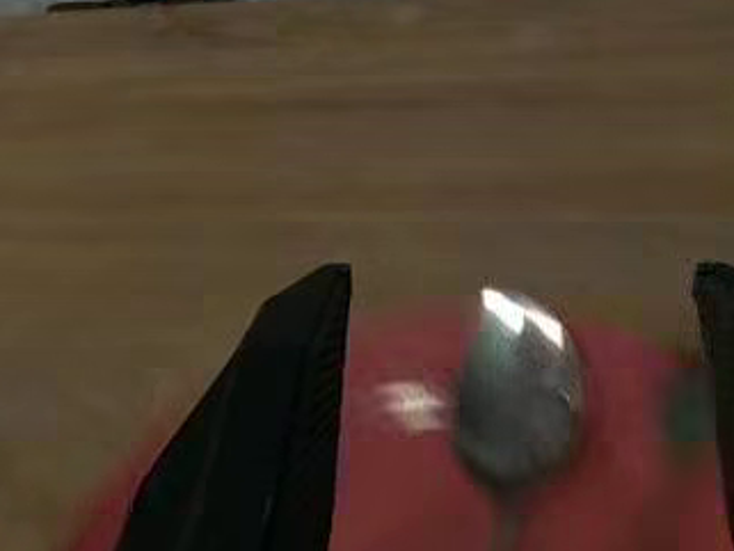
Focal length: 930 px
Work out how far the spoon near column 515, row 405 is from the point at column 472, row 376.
They're about 0.022 m apart.
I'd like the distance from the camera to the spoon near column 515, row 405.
Looks like 0.264 m.
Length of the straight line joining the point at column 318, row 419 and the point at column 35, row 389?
About 0.293 m apart.
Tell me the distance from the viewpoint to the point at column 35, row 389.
Around 0.354 m.
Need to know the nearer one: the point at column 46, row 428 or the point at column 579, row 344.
The point at column 579, row 344 is closer.
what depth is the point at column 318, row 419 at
Approximately 0.087 m.
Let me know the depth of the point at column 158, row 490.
The depth is 0.075 m.
